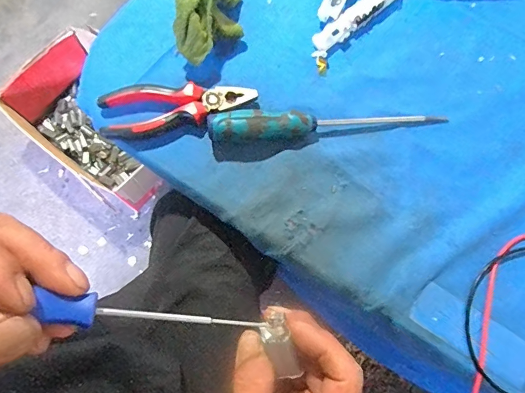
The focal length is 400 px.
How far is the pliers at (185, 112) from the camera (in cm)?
41.1
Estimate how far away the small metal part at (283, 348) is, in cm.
25.5
